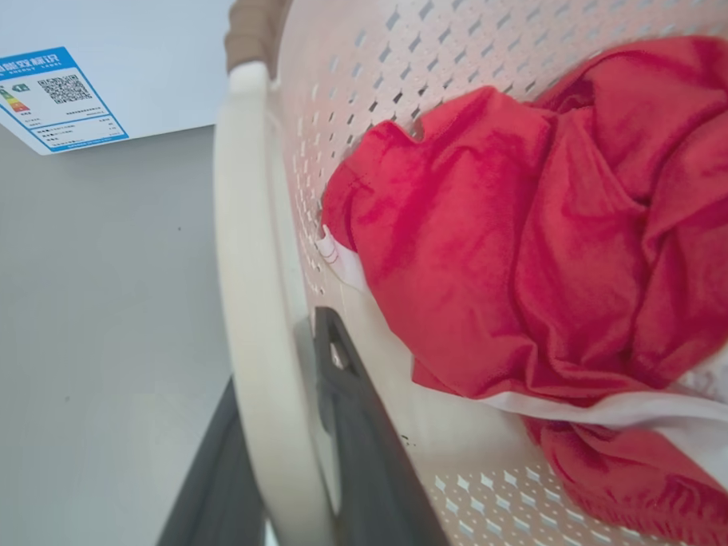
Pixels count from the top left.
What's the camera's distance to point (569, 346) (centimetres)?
approximately 17.7 centimetres
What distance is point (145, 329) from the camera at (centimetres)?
approximately 18.7 centimetres
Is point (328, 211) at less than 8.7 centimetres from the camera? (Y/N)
N
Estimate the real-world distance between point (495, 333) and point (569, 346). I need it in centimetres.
approximately 3.1 centimetres
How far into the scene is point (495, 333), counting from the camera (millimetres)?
approximately 178 millimetres
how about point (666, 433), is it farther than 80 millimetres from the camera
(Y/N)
Y
